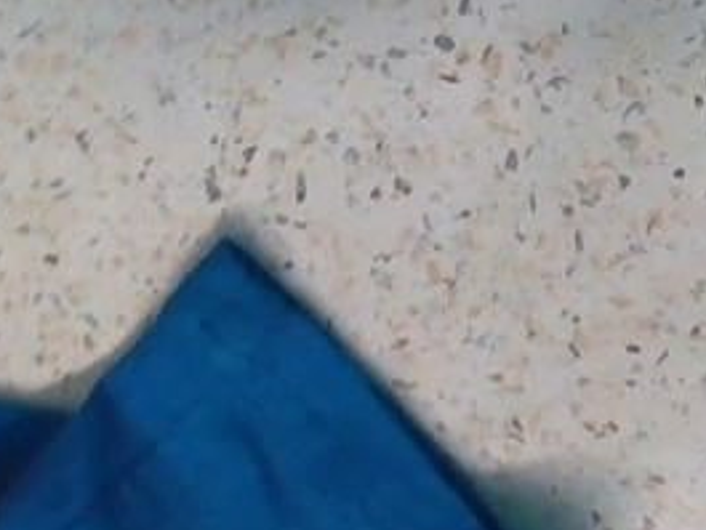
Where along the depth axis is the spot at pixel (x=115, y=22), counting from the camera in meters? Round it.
It's 0.19 meters away.

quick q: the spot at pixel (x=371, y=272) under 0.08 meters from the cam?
no

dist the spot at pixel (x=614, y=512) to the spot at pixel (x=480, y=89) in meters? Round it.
My estimate is 0.08 meters.

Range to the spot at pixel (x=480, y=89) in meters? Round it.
That's 0.17 meters.

